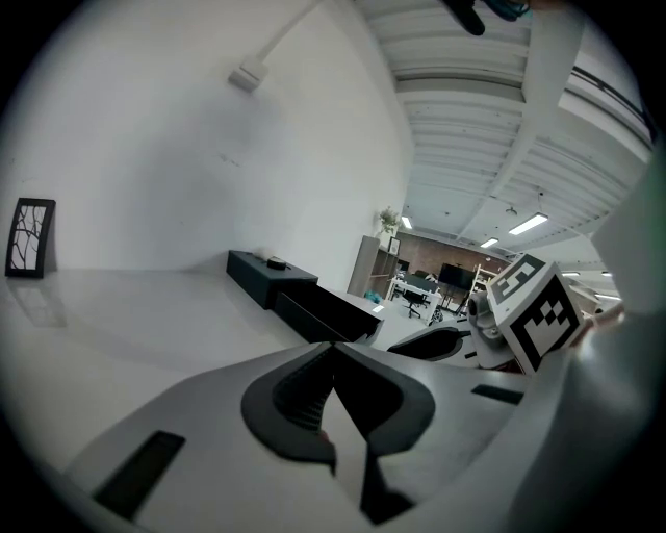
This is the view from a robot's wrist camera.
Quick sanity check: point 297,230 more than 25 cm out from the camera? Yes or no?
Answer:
Yes
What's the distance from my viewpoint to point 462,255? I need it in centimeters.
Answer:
Roughly 356.4 cm
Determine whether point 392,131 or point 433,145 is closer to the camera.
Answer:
Point 392,131
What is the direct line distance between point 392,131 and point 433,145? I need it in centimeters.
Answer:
Roughly 104.8 cm
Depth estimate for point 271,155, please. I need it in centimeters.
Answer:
Roughly 40.8 cm
